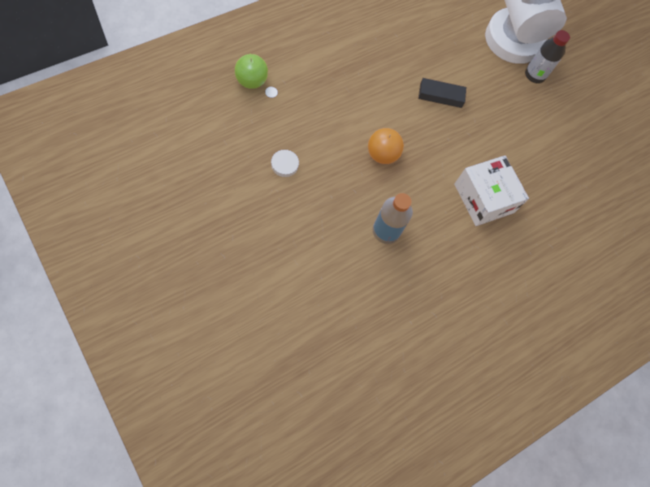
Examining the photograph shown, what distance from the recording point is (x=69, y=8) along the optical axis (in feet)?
6.604

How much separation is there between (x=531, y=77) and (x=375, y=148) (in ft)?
1.423

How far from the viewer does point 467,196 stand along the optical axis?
1.137 m

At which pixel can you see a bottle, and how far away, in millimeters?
(392, 218), 1014 millimeters

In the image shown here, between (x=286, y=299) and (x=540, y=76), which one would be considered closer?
(x=286, y=299)

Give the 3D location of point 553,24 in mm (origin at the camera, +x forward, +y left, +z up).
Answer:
(1206, -480, 460)

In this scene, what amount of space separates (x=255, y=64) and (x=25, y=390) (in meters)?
1.297

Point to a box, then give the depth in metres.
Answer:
(491, 190), 1.098 metres

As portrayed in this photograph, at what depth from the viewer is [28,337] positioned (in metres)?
1.836

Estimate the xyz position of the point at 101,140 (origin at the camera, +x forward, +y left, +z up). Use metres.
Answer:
(1.122, 0.436, 0.202)

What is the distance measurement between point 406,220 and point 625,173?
0.550m

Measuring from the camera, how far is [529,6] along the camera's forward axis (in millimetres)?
1177

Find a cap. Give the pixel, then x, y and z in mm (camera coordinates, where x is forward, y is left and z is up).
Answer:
[284,163], at (1133, 79, 158)

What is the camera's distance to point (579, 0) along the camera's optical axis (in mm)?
1394

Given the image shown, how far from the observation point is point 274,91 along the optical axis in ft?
3.948

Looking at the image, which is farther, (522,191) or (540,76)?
(540,76)

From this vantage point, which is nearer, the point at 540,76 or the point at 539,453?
the point at 540,76

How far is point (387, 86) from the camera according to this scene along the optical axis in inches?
48.88

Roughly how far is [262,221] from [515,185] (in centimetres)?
49.1

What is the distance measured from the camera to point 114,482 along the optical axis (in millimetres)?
1715
